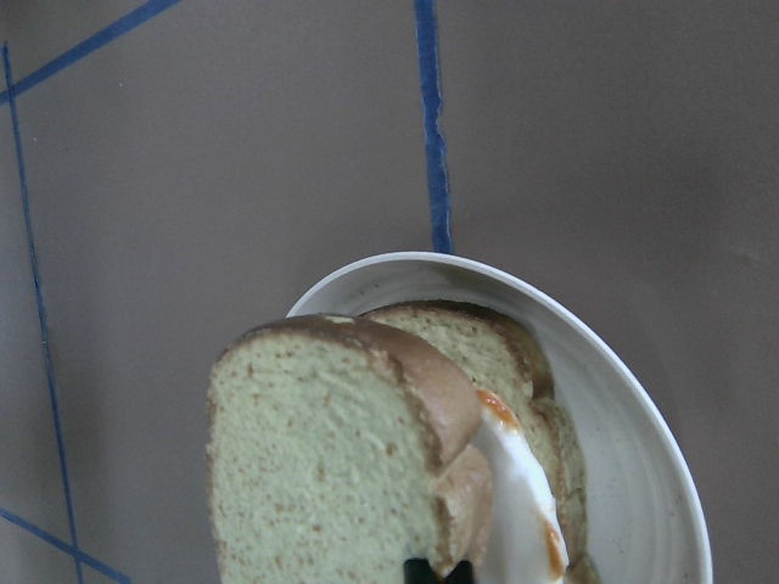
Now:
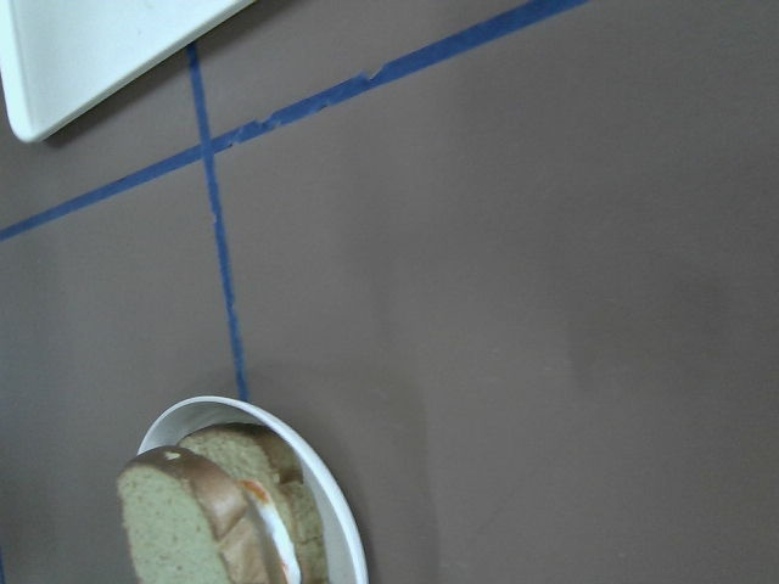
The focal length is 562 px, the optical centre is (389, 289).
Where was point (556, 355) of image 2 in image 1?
out of view
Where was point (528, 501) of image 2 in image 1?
out of view
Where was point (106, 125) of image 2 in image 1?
out of view
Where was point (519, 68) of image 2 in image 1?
out of view
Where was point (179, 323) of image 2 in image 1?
[269, 208]
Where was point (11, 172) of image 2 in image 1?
[51, 30]
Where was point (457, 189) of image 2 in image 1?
out of view
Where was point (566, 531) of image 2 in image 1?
out of view
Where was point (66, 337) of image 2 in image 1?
[116, 236]
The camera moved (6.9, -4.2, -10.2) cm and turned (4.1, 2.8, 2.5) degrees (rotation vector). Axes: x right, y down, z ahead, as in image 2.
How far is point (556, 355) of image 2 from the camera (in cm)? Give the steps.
Match in image 1: out of view, so can't triangulate
Depth ≈ 25.3 cm
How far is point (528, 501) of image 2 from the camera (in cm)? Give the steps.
Match in image 1: out of view, so can't triangulate
Depth ≈ 26.7 cm
